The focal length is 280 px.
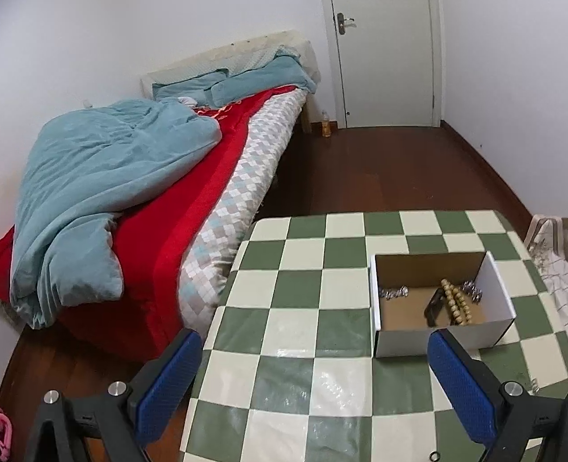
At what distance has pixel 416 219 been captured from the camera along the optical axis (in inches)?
19.87

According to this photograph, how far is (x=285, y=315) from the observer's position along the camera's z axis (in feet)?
1.30

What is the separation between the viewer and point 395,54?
5.772 ft

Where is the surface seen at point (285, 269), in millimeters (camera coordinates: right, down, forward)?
(3, 66, 472)

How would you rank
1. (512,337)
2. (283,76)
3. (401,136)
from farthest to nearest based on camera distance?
1. (401,136)
2. (283,76)
3. (512,337)

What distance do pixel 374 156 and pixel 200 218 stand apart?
1.49m

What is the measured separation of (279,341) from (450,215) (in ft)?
1.39

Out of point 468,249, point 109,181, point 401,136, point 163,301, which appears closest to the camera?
point 468,249

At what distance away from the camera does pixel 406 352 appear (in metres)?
0.29

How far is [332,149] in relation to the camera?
1949 millimetres

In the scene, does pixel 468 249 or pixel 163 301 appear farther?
pixel 163 301

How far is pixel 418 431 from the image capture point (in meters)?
0.22

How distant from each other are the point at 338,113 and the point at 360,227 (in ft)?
6.55

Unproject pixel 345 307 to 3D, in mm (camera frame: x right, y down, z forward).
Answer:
(90, 112, 386)

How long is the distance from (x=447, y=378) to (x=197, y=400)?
1.119 feet

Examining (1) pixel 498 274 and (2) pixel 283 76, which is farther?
(2) pixel 283 76

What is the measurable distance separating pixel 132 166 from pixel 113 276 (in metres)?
0.36

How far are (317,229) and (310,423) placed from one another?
1.180 feet

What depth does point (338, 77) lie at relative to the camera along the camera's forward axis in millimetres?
1995

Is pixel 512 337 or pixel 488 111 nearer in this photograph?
pixel 512 337

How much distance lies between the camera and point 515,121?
3.099 feet

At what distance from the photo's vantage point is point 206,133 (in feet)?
2.88

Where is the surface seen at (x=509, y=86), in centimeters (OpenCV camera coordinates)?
(112.6, -79.3, 90.5)
